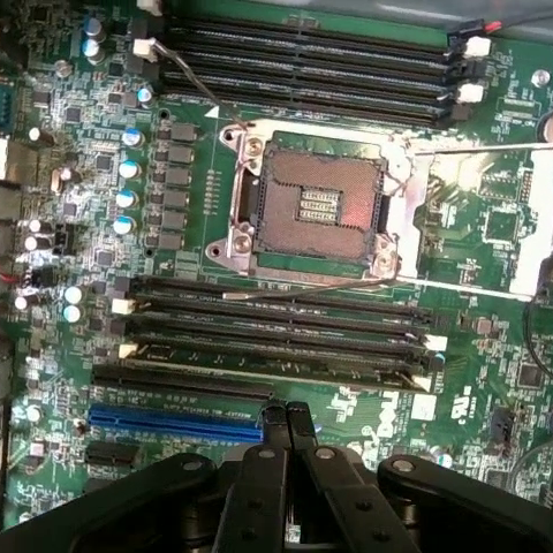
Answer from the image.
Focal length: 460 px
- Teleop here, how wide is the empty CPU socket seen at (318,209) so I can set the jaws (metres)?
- I'd put it at 0.056 metres.
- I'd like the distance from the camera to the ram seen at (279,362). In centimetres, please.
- It's 21.8 centimetres away.
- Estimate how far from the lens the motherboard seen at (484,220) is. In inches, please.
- Maybe 8.7 inches.
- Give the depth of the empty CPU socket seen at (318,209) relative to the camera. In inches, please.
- 8.6 inches from the camera.
